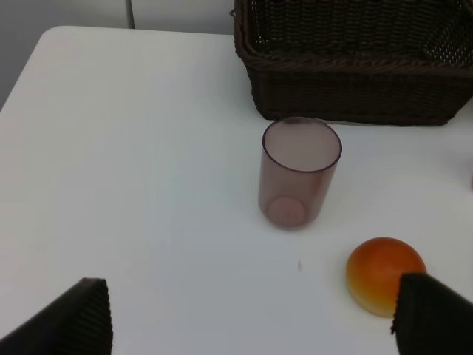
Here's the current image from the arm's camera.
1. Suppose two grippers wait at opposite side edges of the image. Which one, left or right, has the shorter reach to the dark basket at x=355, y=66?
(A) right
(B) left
A
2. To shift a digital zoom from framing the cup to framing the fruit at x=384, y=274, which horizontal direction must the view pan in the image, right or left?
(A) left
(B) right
B
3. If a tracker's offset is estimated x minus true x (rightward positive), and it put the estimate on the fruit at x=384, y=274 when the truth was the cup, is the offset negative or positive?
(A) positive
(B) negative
A
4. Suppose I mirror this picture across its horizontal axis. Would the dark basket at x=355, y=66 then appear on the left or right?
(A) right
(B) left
A
